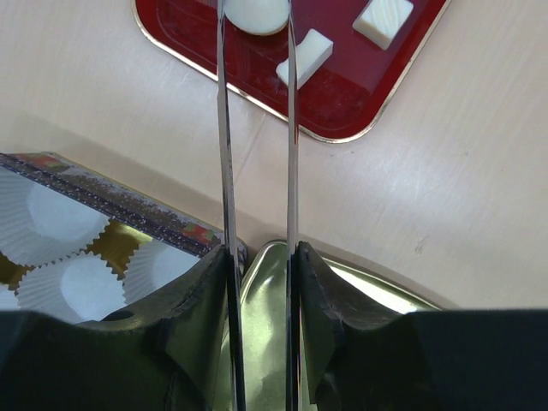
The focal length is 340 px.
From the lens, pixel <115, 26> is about 22.0 cm away.
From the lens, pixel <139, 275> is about 22.2 cm away.
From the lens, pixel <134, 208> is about 20.8 cm away.
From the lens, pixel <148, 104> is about 22.9 cm away.
